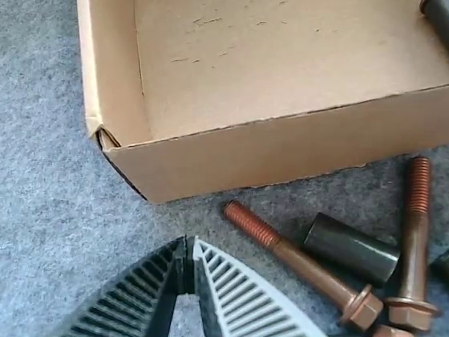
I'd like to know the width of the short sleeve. roughly 1.5 cm
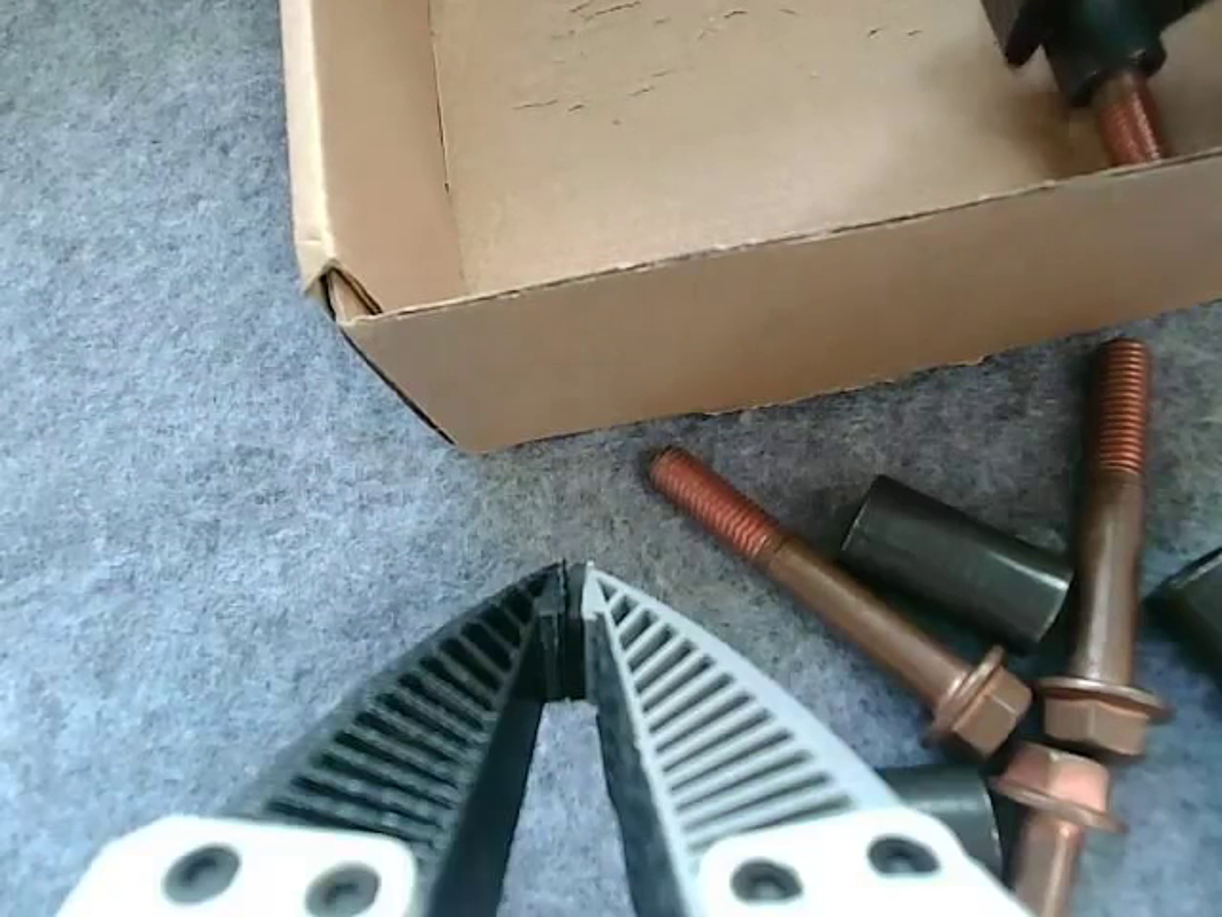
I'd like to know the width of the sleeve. roughly 1.5 cm
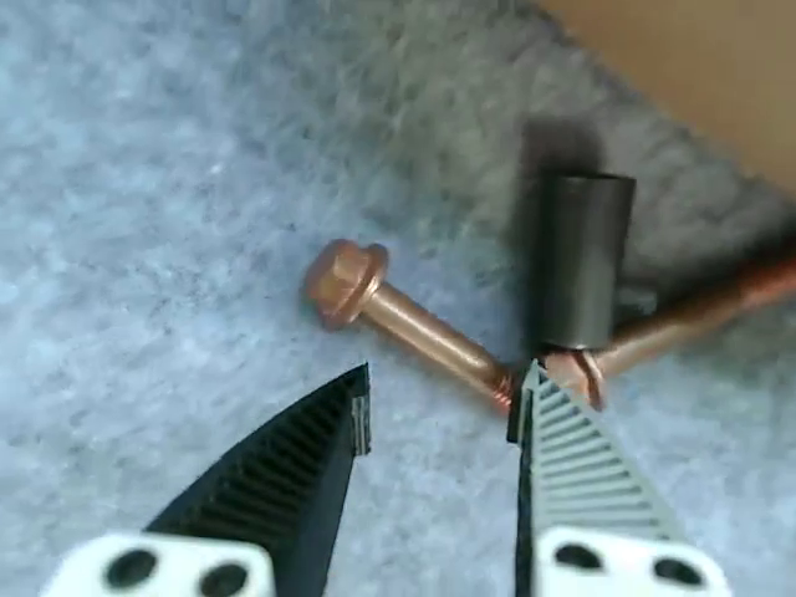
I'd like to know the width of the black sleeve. roughly 1.7 cm
